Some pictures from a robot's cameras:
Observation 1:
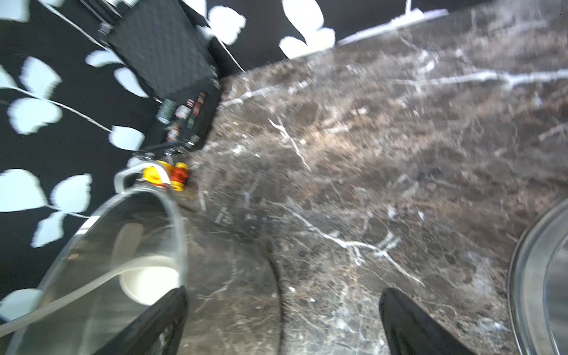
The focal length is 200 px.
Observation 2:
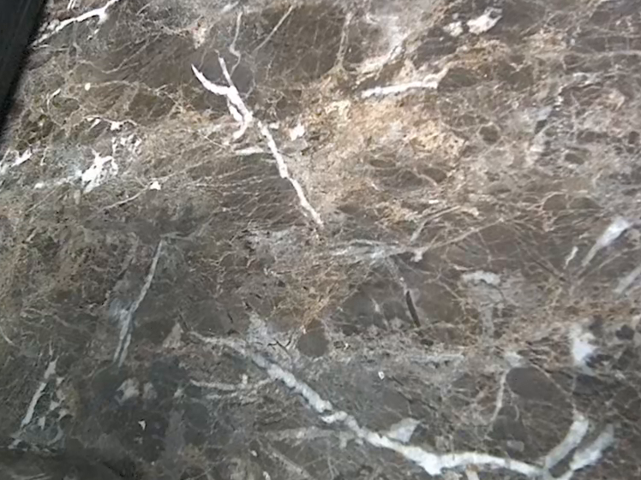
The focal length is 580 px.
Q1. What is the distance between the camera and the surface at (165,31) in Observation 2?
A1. approx. 42.8cm

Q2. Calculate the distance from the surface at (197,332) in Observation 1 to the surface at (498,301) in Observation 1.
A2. approx. 26.3cm

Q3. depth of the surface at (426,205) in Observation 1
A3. approx. 23.4cm

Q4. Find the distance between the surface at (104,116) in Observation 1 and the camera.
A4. approx. 59.2cm

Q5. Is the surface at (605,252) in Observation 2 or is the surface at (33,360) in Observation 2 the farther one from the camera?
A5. the surface at (33,360) in Observation 2

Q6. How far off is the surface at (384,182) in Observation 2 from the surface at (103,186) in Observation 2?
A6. approx. 20.3cm

